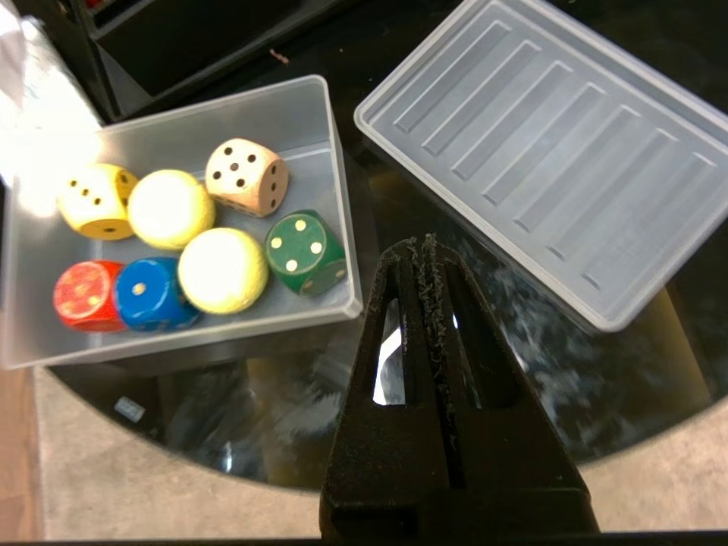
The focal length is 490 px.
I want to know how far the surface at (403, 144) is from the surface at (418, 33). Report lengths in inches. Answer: Estimated: 4.1 in.
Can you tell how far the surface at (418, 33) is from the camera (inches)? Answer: Somewhere near 16.5 in.
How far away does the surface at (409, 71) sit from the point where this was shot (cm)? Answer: It's 40.1 cm away.
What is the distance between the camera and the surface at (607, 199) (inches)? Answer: That's 13.8 in.
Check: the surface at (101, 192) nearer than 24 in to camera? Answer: yes
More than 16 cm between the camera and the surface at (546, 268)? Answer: yes
